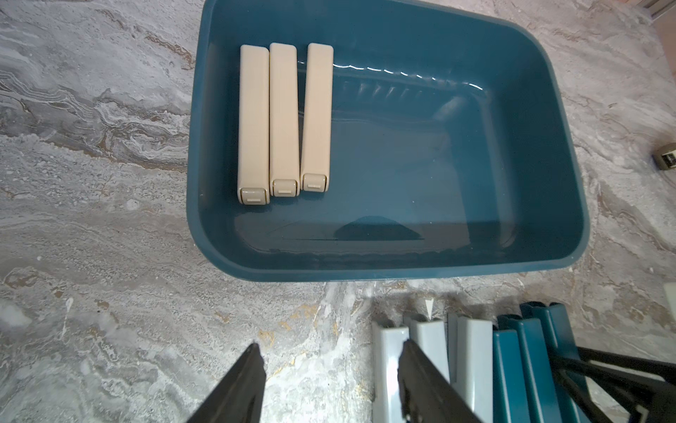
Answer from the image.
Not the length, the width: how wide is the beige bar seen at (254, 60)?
approx. 0.025 meters

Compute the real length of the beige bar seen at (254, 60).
approx. 0.141 meters

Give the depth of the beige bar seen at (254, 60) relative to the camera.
approx. 0.222 meters

